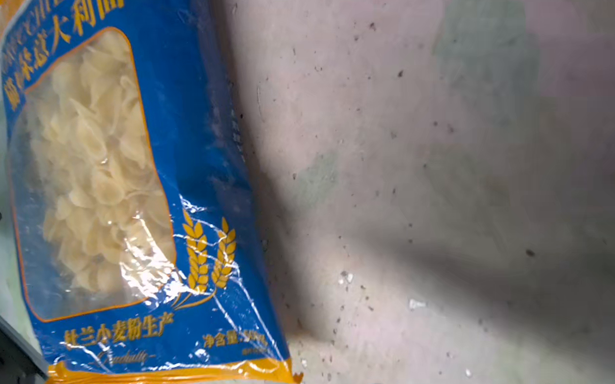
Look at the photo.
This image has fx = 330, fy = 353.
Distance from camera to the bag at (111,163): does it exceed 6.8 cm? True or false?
True.
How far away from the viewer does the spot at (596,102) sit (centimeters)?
12.6 cm.
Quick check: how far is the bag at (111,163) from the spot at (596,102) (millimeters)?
approx 195 mm
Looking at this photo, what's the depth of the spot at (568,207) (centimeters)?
It's about 13.0 cm away.
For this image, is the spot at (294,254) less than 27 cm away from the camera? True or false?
True.
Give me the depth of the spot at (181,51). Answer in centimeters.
Roughly 14.6 cm from the viewpoint.
